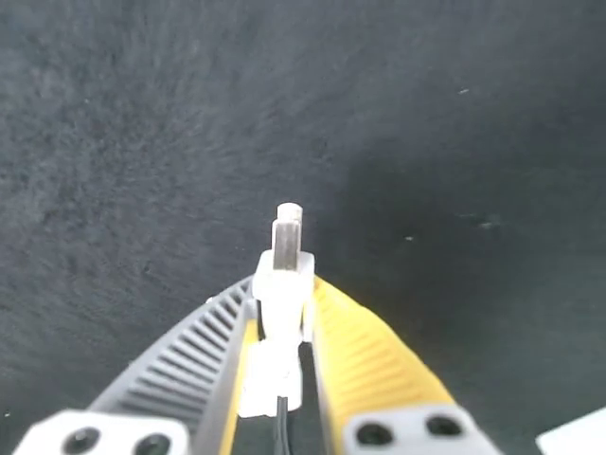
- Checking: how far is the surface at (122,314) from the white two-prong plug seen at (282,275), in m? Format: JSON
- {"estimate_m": 0.088}
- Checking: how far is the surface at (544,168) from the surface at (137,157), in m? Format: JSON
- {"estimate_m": 0.133}
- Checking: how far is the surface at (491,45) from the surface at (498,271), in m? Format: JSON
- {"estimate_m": 0.079}
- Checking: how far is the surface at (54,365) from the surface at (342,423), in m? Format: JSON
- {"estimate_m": 0.154}
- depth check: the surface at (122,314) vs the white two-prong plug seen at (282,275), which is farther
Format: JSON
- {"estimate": "surface at (122,314)"}
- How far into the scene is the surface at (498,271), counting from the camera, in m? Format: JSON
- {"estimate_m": 0.159}
